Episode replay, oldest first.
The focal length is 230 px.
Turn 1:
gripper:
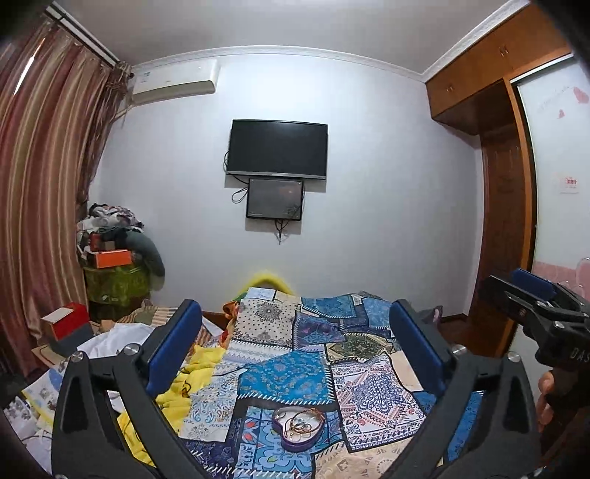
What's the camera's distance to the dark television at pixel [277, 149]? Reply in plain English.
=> The dark television at pixel [277, 149] is at a depth of 5.2 ft.
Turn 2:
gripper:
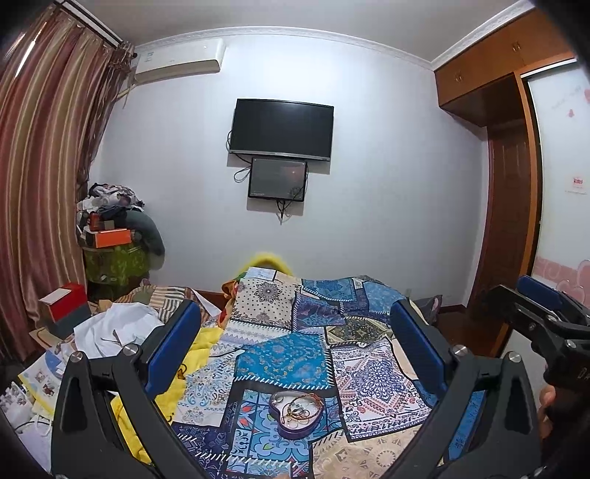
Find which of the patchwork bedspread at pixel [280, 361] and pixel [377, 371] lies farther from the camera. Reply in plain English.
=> When the patchwork bedspread at pixel [280, 361] and pixel [377, 371] are compared by camera distance, the farther is the patchwork bedspread at pixel [280, 361].
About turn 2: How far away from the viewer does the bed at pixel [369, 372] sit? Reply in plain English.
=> The z-distance from the camera to the bed at pixel [369, 372] is 1.3 ft.
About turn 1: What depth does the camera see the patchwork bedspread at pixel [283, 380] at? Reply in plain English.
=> The range from the camera to the patchwork bedspread at pixel [283, 380] is 1.6 ft.
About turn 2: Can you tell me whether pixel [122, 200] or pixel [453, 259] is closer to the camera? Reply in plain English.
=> Of pixel [122, 200] and pixel [453, 259], the shallower in depth is pixel [122, 200].
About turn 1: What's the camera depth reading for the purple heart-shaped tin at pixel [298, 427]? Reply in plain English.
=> The distance from the camera to the purple heart-shaped tin at pixel [298, 427] is 1.0 ft.
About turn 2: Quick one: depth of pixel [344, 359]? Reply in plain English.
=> The distance from the camera to pixel [344, 359] is 1.7 ft.
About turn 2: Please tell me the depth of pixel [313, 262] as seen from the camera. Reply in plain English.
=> The range from the camera to pixel [313, 262] is 5.8 ft.
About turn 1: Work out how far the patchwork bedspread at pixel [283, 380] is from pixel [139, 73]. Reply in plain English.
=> The patchwork bedspread at pixel [283, 380] and pixel [139, 73] are 9.1 ft apart.
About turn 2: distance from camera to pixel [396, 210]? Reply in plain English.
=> The depth of pixel [396, 210] is 5.7 ft.
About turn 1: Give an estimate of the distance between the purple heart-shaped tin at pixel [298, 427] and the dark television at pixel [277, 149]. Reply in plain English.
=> Straight-line distance, the purple heart-shaped tin at pixel [298, 427] to the dark television at pixel [277, 149]: 5.3 ft.
